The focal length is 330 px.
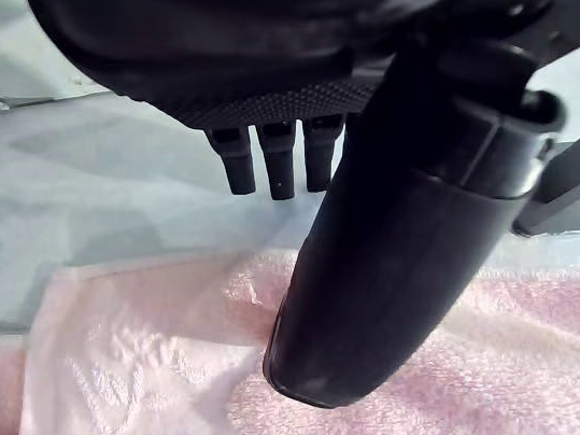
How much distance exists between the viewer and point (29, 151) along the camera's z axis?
257 millimetres

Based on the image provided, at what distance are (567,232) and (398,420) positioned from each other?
180 mm

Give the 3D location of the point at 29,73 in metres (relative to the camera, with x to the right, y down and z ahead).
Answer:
(-0.190, -0.105, 0.253)

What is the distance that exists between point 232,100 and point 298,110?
16 mm

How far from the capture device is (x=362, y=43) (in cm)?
5.2

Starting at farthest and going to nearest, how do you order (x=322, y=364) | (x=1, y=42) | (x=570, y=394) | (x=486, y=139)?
(x=1, y=42), (x=570, y=394), (x=322, y=364), (x=486, y=139)

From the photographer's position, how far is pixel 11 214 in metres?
0.239

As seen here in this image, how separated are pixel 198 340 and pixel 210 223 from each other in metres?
0.106

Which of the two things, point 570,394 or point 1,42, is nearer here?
point 570,394

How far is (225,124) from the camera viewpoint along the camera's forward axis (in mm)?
82

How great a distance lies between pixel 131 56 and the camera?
0.179 ft

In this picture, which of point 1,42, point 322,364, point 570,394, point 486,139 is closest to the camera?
point 486,139

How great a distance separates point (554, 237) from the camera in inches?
8.04

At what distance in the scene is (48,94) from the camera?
0.271 m

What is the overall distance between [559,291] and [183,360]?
16.0cm

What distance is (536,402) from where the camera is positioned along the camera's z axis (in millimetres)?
107

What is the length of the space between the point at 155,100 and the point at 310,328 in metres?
0.055

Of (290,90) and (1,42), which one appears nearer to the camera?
(290,90)

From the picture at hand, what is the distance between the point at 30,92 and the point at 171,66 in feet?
0.950

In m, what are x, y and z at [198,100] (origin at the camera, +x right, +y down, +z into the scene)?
(-0.019, -0.024, 0.071)

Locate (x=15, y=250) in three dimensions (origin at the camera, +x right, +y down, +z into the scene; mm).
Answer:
(-186, 23, 229)

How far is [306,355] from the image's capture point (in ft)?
0.210

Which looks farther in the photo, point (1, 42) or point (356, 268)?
point (1, 42)
